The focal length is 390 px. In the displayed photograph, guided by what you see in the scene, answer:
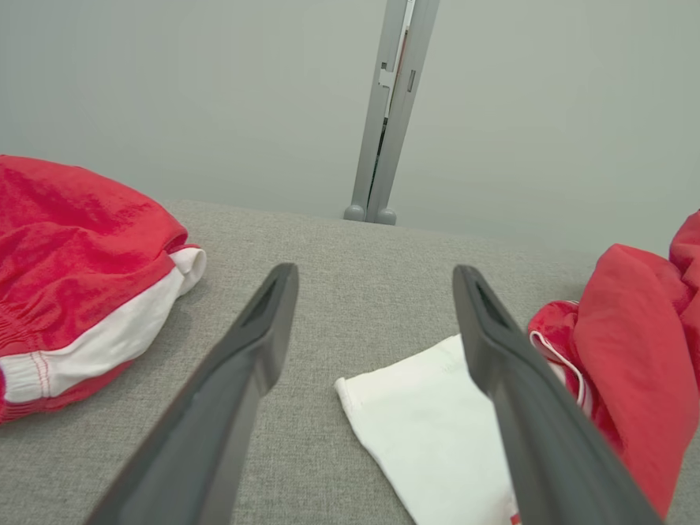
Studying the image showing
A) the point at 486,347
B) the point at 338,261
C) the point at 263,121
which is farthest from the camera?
the point at 263,121

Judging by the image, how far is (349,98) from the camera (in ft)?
2.162

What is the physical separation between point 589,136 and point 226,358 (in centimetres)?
86.1

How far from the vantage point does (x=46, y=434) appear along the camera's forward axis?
7.43 inches

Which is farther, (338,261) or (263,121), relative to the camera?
(263,121)

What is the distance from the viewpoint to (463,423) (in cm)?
21.8

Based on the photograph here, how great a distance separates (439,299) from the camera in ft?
1.062

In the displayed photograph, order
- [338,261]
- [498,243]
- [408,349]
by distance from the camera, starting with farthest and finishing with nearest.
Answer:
1. [498,243]
2. [338,261]
3. [408,349]

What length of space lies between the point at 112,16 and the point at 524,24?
64.3 centimetres

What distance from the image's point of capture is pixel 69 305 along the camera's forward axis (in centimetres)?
19.8

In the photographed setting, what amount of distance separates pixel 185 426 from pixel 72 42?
739 millimetres

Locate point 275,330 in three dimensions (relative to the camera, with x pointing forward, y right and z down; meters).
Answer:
(0.085, -0.016, 0.015)

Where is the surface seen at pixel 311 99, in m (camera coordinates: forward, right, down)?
(0.653, -0.065, -0.279)

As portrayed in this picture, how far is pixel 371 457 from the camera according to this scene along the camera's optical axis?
0.671 feet

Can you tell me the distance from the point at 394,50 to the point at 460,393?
580 mm

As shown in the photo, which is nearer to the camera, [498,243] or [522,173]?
[498,243]

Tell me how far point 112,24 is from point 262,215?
42.8cm

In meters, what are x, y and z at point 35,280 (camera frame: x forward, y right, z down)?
(0.216, -0.176, 0.010)

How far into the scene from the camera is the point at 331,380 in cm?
24.0

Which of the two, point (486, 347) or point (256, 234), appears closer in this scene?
point (486, 347)

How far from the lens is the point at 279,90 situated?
0.642m

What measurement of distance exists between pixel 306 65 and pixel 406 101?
0.593 ft

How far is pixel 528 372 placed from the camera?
0.072 m
